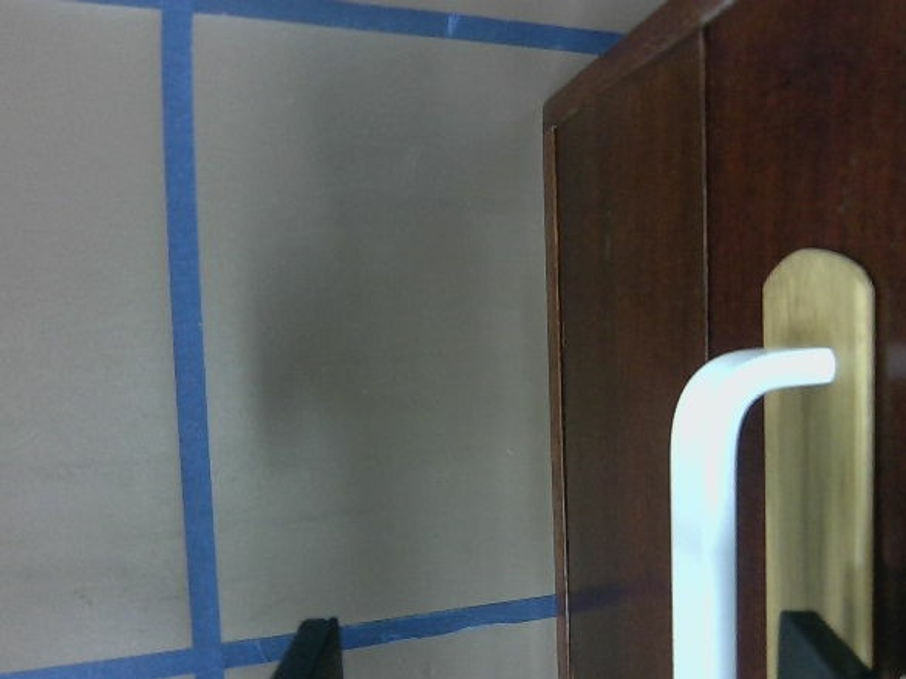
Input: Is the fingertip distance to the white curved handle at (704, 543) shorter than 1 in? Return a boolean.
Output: false
